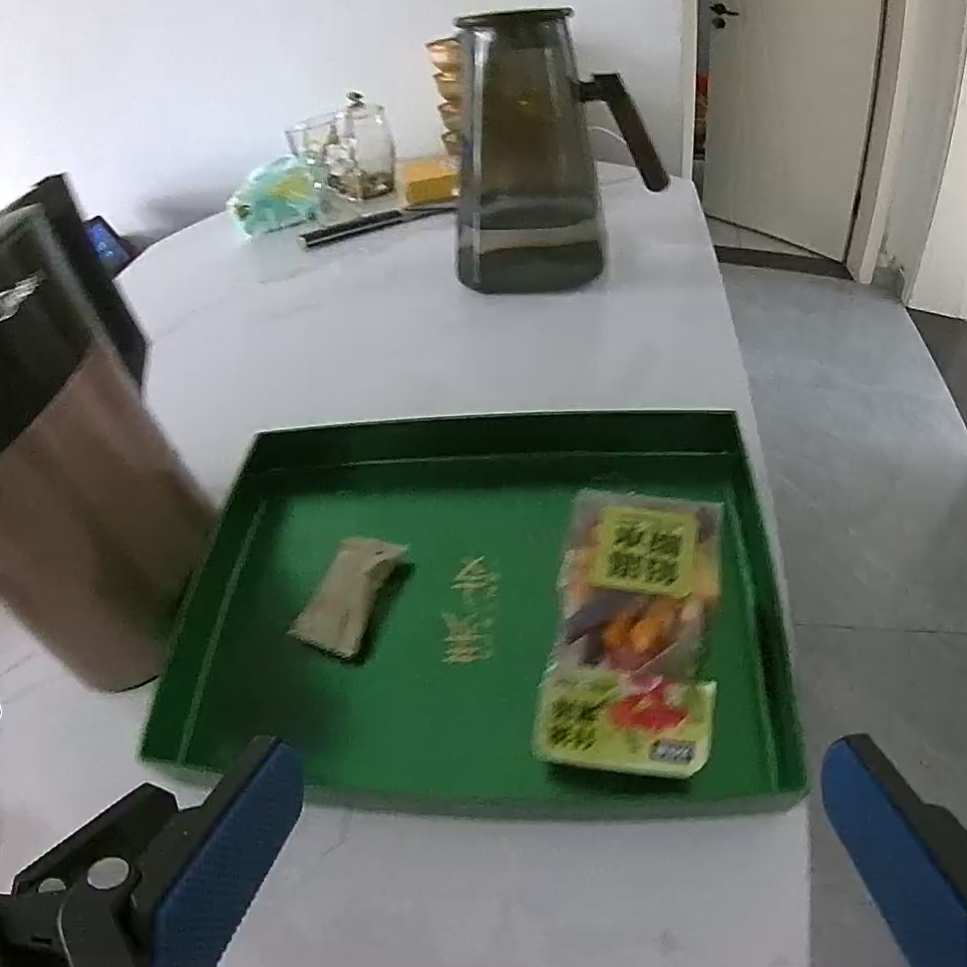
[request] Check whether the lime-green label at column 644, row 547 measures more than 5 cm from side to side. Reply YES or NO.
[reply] NO
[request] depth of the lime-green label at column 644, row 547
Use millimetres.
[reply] Around 248 mm.
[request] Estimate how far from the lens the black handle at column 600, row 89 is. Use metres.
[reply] I'd estimate 0.376 m.
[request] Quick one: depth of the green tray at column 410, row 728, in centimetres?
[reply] Depth: 27.2 cm.
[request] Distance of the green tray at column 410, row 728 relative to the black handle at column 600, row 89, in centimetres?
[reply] Estimated: 46.6 cm.
